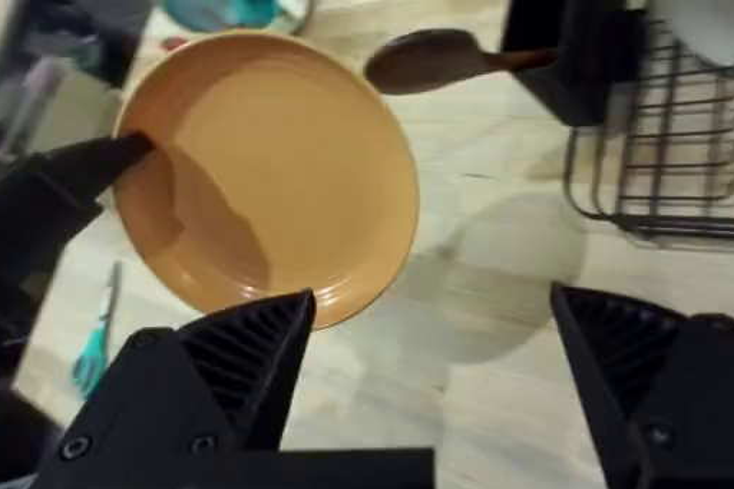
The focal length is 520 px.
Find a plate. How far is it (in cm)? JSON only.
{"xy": [268, 198], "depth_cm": 32.6}
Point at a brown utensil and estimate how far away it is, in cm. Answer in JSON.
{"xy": [435, 58], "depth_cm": 31.6}
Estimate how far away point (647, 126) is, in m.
0.45
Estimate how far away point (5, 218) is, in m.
0.25
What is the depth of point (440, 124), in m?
0.58
